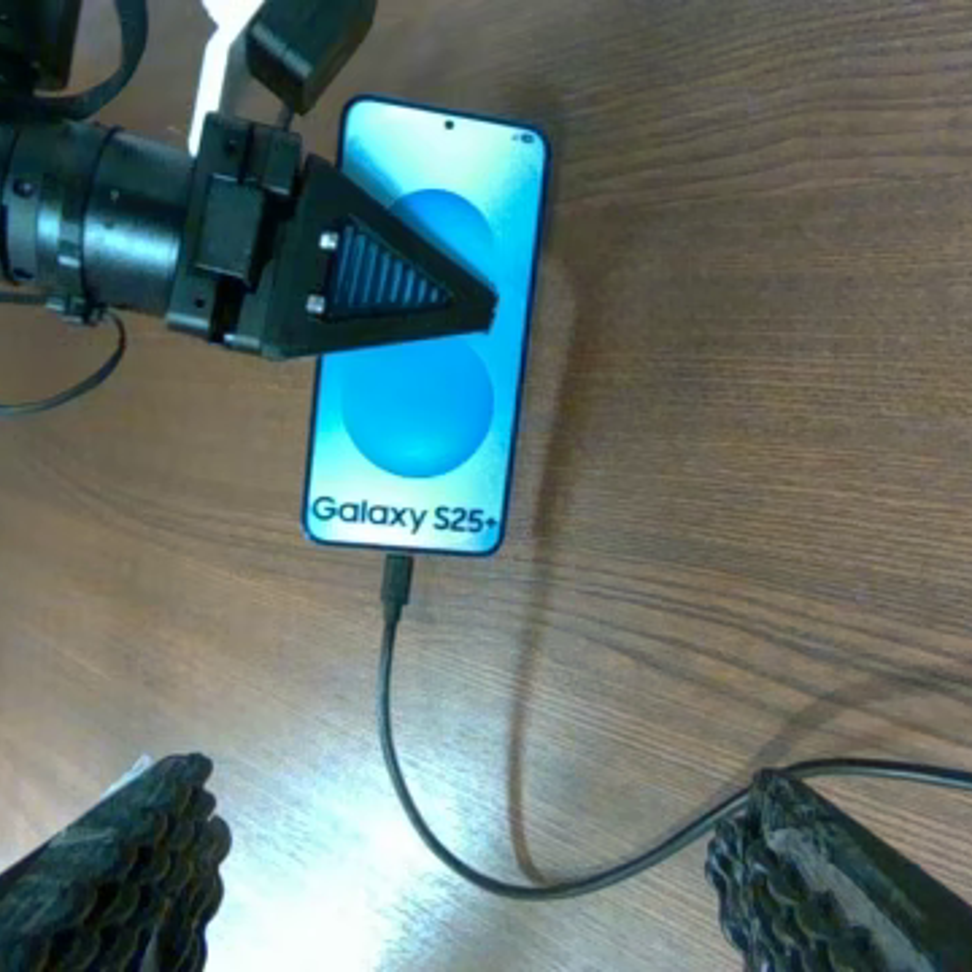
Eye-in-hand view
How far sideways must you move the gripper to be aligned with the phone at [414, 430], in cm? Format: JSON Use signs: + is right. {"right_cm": -2.6}
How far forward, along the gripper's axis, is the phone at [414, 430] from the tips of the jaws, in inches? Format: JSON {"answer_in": 9.0}
